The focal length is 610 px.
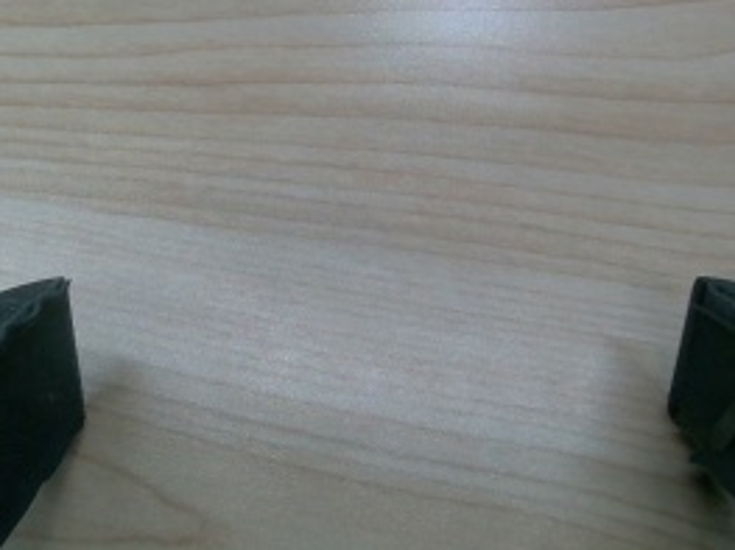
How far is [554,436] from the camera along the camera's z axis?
0.320 ft

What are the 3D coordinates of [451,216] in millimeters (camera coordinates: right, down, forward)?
(15, -11, 114)

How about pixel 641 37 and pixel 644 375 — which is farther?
pixel 641 37

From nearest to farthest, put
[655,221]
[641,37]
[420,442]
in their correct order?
[420,442] < [655,221] < [641,37]

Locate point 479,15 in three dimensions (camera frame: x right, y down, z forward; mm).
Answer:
(25, -58, 137)

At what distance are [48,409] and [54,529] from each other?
0.025 metres

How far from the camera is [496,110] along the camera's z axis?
12.5cm

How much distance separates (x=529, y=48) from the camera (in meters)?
0.133

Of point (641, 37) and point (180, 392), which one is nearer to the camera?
point (180, 392)

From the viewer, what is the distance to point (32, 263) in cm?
10.4

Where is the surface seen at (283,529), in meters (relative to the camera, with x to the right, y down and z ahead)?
(-0.012, 0.037, 0.089)

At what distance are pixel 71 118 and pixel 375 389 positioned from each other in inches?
3.21

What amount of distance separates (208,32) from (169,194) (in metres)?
0.043

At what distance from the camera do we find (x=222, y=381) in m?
0.098

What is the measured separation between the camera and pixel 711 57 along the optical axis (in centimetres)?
13.5

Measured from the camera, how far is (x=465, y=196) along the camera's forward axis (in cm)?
11.6

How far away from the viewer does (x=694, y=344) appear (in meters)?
0.081

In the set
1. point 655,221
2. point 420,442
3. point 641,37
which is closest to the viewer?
point 420,442

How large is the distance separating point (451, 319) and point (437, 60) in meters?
0.059

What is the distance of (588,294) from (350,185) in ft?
0.153

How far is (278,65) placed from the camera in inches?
5.01

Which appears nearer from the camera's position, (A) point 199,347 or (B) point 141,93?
(A) point 199,347

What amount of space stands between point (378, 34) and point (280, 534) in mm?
102
